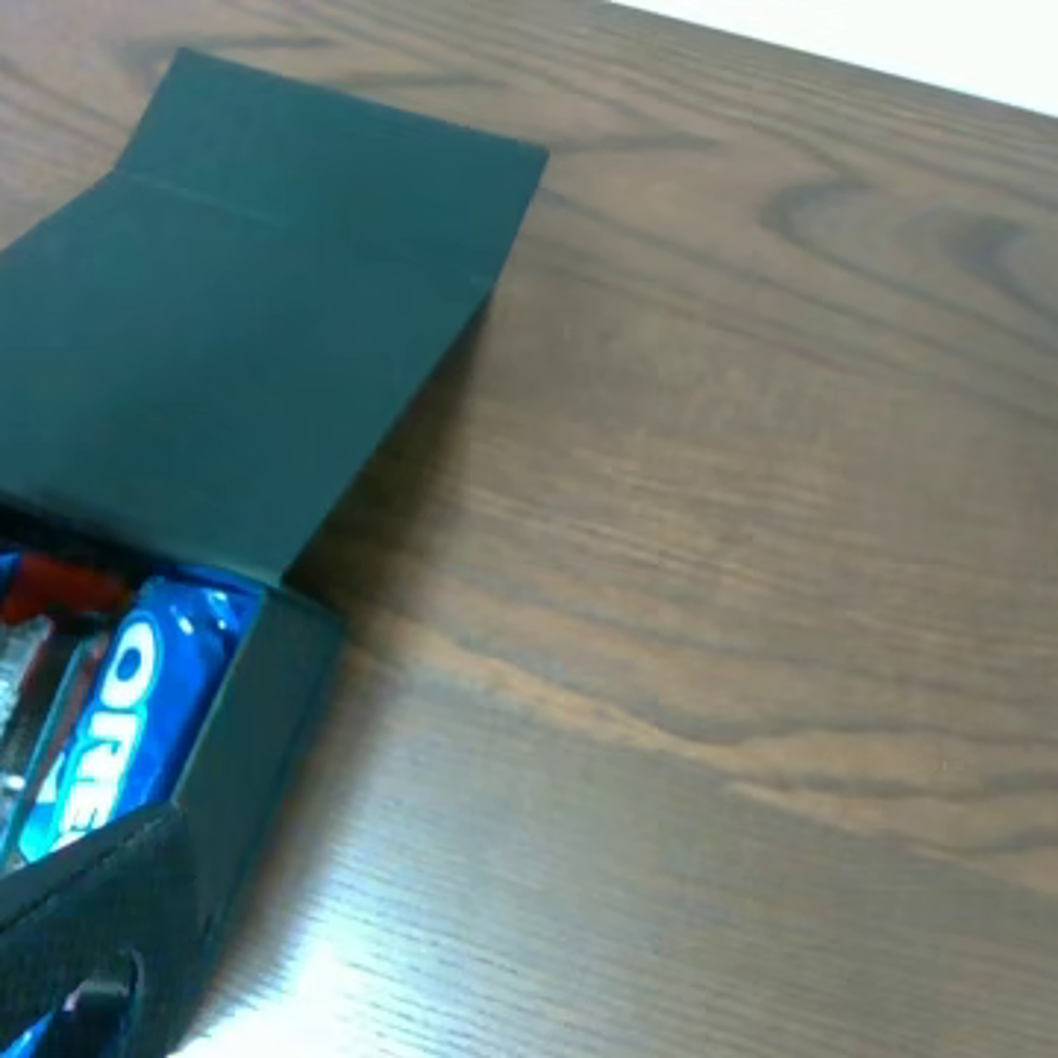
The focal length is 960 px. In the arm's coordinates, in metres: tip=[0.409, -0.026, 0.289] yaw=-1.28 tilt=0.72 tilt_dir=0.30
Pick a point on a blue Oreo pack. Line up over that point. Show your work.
Blue Oreo pack: pixel (183, 621)
Spot straight below the gripper: (662, 825)
Error right in the image ≈ -0.165 m
Error up in the image ≈ 0.068 m
Image right, in the arm's axes = (cos(yaw), sin(yaw)) = (cos(-1.28), sin(-1.28)) = (0.287, -0.958)
Image up, in the arm's axes = (-sin(yaw), cos(yaw)) = (0.958, 0.287)
Move = error right × image right + error up × image up = -0.165 × (0.287, -0.958) + 0.068 × (0.958, 0.287) = (0.018, 0.178) m
Target = tip + move = (0.409, -0.026) + (0.018, 0.178) = (0.427, 0.152) m
Length of the move = √(0.018² + 0.178²) = 0.179 m
Lined up already (within 0.02 m)? 0.179 ≥ 0.02, so no
